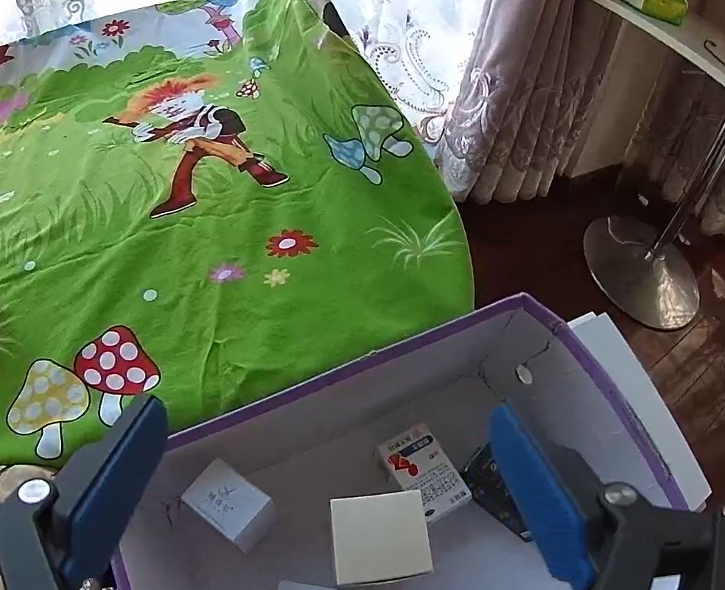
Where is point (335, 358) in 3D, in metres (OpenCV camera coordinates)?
(-0.016, 0.038, 0.272)

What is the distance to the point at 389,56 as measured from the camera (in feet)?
2.976

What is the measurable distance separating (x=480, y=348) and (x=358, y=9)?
2.460 ft

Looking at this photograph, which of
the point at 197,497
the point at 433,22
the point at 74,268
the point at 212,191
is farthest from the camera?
the point at 433,22

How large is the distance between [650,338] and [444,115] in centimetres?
82.8

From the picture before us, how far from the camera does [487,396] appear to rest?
378 millimetres

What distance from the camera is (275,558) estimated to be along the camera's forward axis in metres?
0.274

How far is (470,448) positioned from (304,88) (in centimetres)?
36.7

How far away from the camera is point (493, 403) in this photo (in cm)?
37.5

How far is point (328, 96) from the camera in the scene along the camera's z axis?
397 mm

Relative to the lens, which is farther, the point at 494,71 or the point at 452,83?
the point at 452,83

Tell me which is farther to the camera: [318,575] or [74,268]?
[74,268]

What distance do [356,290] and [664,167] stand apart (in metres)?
1.480

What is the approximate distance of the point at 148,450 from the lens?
0.096 m

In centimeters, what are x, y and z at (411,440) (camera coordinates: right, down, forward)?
(3.6, 10.4, 31.2)

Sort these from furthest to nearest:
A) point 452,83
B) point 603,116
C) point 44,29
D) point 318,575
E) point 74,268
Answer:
point 603,116
point 452,83
point 44,29
point 74,268
point 318,575

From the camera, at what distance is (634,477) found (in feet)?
0.832

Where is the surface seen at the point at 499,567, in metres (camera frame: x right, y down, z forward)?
(0.107, 0.207, 0.289)

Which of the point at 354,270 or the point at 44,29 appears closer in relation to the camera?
the point at 354,270

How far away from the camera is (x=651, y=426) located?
37.0 cm

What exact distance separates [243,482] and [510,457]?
18.9 centimetres

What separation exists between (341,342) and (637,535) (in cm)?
22.8

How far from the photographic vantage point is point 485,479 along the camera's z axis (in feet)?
0.986
